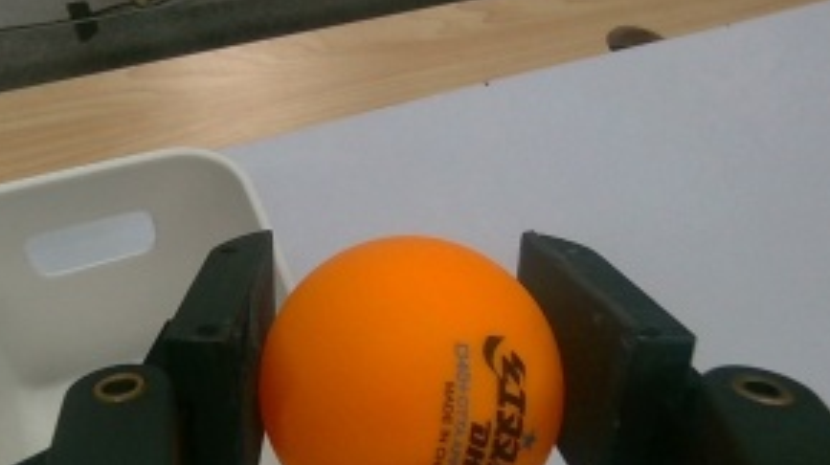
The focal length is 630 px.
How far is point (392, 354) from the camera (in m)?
0.077
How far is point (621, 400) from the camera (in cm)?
7.5
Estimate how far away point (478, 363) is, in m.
0.078
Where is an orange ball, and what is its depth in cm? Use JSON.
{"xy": [412, 363], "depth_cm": 7.7}
